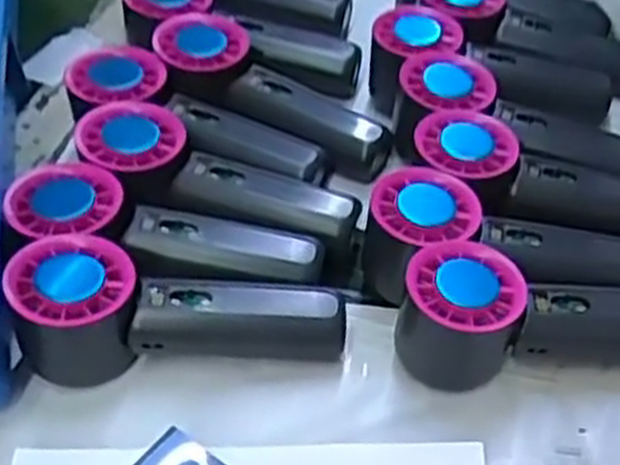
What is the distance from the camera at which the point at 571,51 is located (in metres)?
0.604

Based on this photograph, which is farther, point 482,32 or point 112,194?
point 482,32

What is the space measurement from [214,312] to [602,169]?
238 mm

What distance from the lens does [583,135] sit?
531 mm

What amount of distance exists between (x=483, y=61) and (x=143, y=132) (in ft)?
0.706

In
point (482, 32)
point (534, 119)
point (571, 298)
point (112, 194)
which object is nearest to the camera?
point (571, 298)

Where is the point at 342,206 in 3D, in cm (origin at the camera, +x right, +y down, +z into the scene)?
(1.8, -1.3, 48.8)

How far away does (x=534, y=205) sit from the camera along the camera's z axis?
1.603 ft

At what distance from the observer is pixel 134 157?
49.0 centimetres

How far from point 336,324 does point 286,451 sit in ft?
0.228

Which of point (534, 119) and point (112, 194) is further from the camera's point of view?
point (534, 119)

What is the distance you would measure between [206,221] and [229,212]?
15mm

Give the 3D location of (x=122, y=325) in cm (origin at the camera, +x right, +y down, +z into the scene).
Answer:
(-8.8, 4.5, 43.0)

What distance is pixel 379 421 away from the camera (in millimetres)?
416

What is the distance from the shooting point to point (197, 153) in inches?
20.00

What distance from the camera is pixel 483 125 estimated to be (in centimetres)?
50.5

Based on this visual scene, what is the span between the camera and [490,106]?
1.736ft

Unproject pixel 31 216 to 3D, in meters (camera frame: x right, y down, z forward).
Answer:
(-0.134, -0.006, 0.451)

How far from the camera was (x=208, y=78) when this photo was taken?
55.1cm

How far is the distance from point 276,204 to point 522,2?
0.263 m

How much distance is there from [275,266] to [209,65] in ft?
0.500

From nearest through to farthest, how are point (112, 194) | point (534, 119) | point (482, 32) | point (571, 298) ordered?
point (571, 298) → point (112, 194) → point (534, 119) → point (482, 32)
